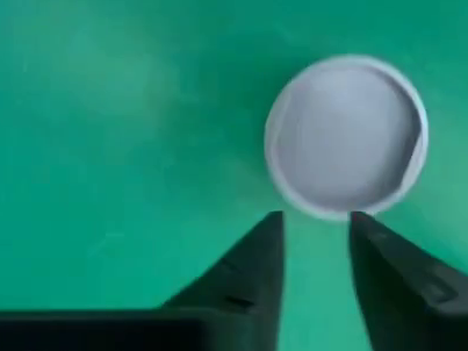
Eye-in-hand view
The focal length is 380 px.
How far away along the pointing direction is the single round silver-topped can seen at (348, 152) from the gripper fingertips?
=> About 0.056m, forward only.
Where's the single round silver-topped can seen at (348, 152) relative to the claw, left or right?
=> Pretty sure it's right.
